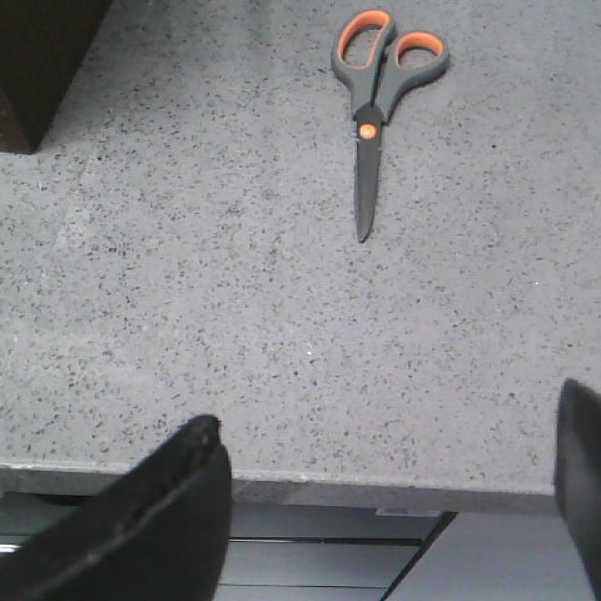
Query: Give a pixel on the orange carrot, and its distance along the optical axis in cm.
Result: I don't see the orange carrot anywhere in the frame.
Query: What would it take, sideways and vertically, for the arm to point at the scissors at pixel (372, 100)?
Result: Left by 1.3 centimetres and up by 4.3 centimetres
